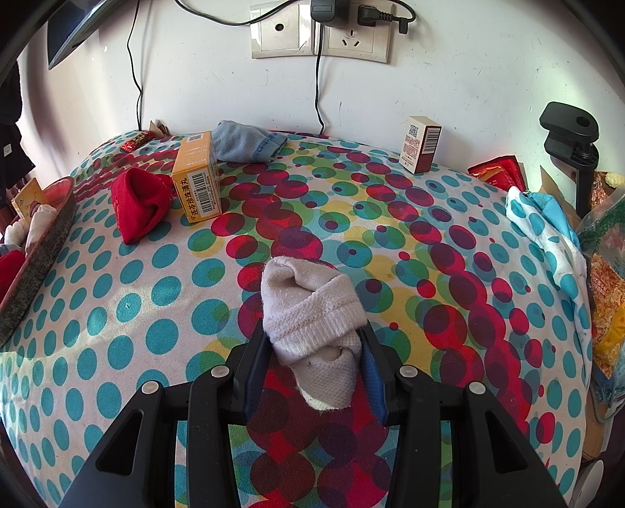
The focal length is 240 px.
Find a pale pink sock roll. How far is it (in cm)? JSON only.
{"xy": [313, 313], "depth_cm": 9.7}
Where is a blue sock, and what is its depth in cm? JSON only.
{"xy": [246, 147], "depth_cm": 23.2}
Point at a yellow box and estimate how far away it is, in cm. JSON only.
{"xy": [197, 184], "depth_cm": 15.9}
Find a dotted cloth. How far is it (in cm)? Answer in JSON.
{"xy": [137, 313], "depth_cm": 13.0}
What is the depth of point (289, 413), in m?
0.10
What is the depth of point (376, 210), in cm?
19.5
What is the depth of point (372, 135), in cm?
27.1
